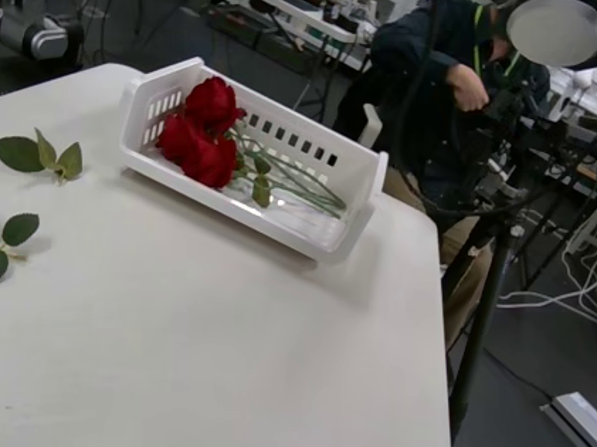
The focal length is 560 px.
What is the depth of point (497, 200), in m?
1.204
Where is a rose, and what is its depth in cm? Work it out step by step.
Pixel: (216, 107)
Opposite edges: (193, 90), (234, 121)
Apparent size = √((234 - 193)² + (121 - 90)²) = 51 px
Actual size ≈ 7.6 cm
Depth = focal length × actual size / apparent size = 560 × 7.6 / 51 = 83.5 cm
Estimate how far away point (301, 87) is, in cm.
442.9
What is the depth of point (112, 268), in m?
0.605
